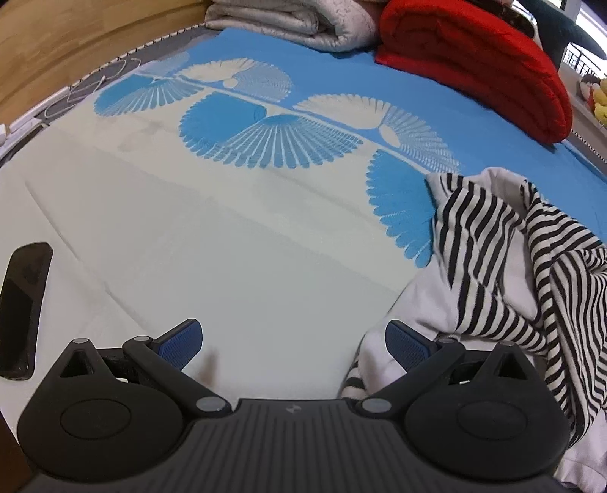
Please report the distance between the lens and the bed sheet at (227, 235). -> 10.4 inches.
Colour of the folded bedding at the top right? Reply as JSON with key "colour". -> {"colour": "red"}
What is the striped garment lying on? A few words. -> The blue and white sheet
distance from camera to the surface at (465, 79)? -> 19.9 inches.
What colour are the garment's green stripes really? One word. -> Black
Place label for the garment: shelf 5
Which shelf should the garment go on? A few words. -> Shelf 5
